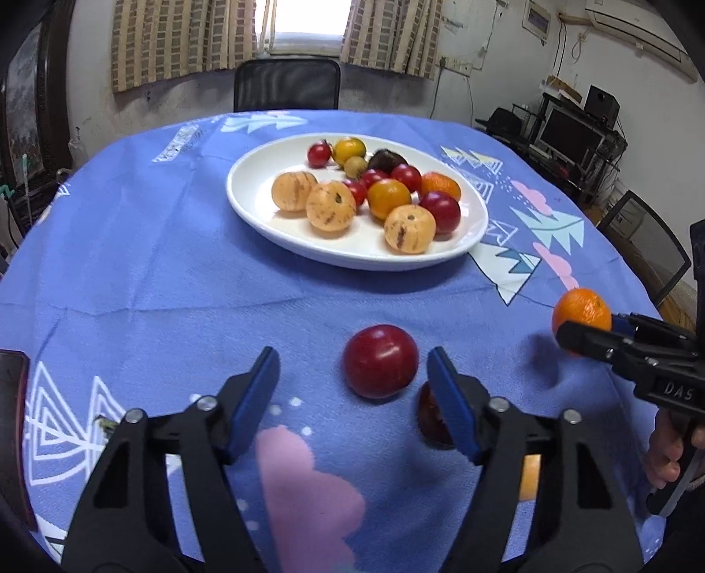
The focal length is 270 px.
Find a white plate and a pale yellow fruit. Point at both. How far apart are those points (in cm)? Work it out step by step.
White plate: pixel (255, 168), depth ~ 26.0 cm
Pale yellow fruit: pixel (292, 187), depth ~ 20.5 cm
Offset in the image plane ~ 7.2 cm
Depth offset = 26.0 - 20.5 = 5.5 cm
Total distance = sqrt(offset in the image plane**2 + depth offset**2) = sqrt(7.2**2 + 5.5**2) = 9.1 cm
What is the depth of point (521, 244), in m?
0.270
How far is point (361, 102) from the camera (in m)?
1.177
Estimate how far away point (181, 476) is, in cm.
8.9
